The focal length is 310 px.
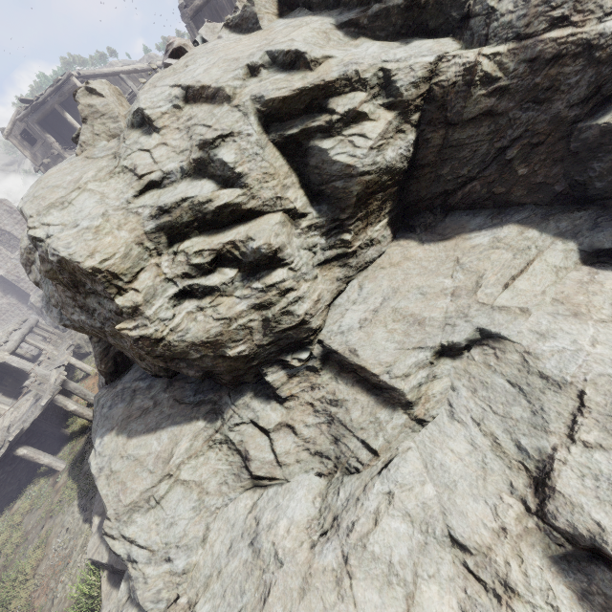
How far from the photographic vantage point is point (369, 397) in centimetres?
433

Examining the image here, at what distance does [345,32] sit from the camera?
4.21 m

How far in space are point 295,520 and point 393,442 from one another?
5.43 ft

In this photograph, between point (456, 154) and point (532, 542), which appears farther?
point (456, 154)

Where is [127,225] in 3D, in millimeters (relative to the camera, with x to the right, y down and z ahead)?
(-2297, -1041, 3941)

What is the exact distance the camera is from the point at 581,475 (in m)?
2.78

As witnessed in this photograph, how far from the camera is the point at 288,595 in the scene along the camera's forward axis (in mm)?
3463

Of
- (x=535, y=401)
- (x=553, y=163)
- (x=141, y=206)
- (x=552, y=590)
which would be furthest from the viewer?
(x=553, y=163)

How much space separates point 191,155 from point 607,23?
4916mm

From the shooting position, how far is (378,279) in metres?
4.77

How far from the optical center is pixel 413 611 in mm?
3033

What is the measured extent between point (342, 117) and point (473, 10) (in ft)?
6.94

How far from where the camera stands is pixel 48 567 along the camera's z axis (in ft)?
30.0

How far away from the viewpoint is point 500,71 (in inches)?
149

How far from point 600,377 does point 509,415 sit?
0.93 meters

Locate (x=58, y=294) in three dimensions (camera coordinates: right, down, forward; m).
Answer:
(-3.81, -0.18, 4.71)

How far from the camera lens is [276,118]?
154 inches

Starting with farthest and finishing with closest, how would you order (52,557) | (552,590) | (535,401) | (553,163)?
(52,557) > (553,163) > (535,401) > (552,590)

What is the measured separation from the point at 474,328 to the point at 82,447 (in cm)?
1601

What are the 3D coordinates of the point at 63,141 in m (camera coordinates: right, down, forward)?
(-19.52, -13.28, 24.64)

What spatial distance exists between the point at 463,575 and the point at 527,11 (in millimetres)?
6177

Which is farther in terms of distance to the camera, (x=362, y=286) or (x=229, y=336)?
(x=362, y=286)

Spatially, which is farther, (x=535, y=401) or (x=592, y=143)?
(x=592, y=143)
